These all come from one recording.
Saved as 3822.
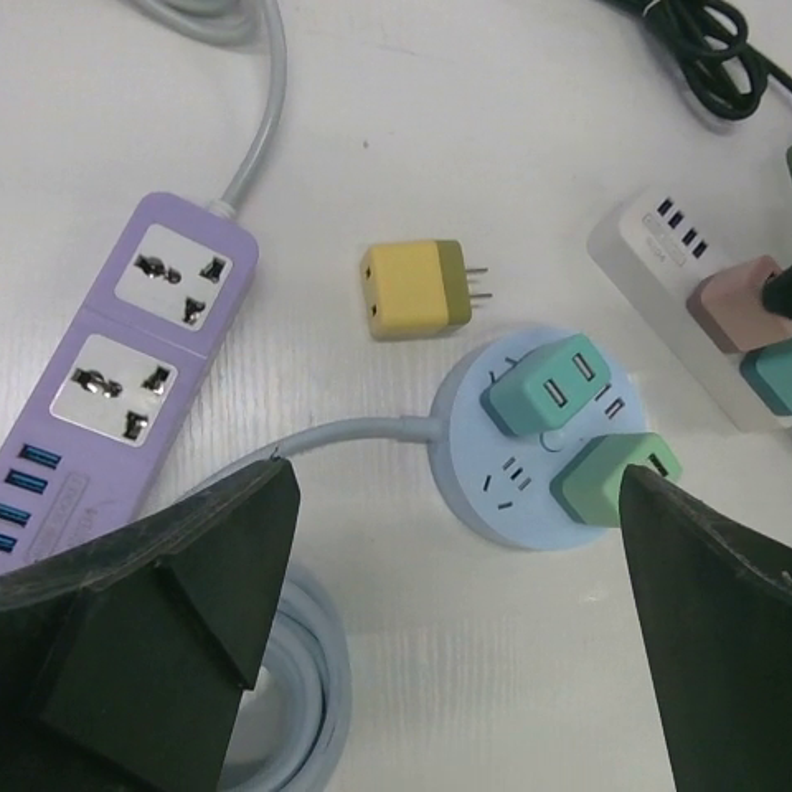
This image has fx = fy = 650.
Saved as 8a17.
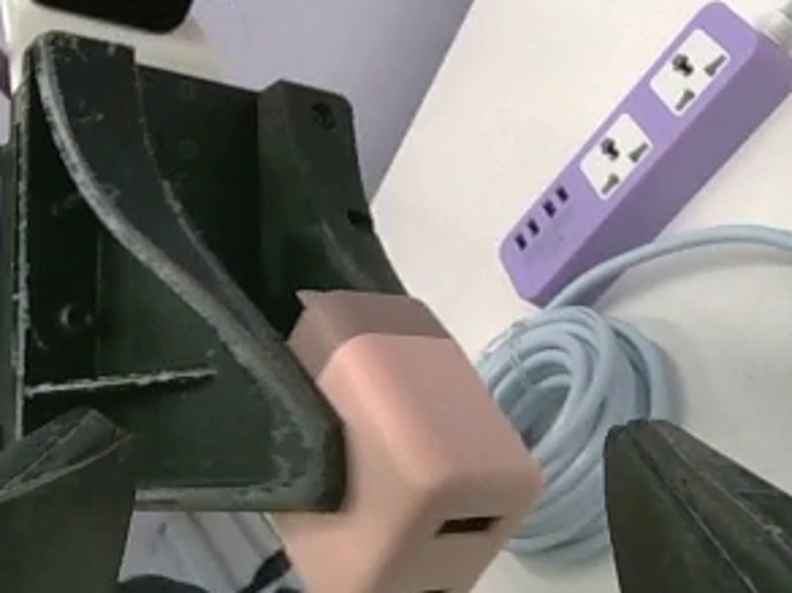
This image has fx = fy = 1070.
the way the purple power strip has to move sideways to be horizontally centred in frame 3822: right.
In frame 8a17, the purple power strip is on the right.
